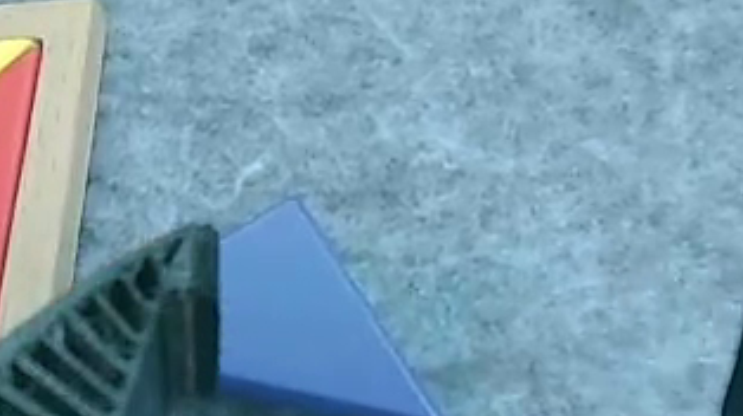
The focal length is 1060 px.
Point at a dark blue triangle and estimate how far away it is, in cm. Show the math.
Position in the image: (306, 325)
Edges: (235, 398), (373, 310)
Apparent span = sqrt((373 - 235)**2 + (398 - 310)**2) = 164 px
Real span ~ 2.6 cm
Depth = focal length * real span / apparent span = 1060 * 2.6 / 164 = 16.8 cm
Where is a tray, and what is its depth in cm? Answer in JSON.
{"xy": [72, 102], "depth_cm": 20.6}
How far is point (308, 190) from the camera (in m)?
0.196
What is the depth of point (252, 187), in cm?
19.8
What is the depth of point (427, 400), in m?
0.163
